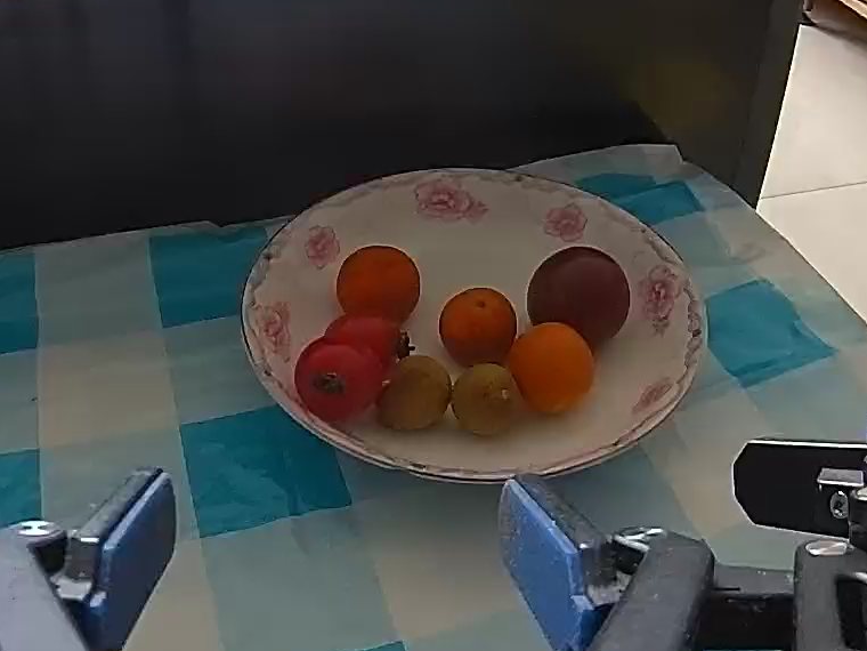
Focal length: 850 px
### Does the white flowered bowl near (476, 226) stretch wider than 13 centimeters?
Yep

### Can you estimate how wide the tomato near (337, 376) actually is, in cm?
~2.9 centimeters

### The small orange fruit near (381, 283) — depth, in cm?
~34.0 centimeters

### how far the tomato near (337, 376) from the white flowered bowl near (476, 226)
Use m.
~0.138 meters

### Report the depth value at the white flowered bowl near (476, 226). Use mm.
~389 millimeters

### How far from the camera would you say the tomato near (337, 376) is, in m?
~0.283 meters

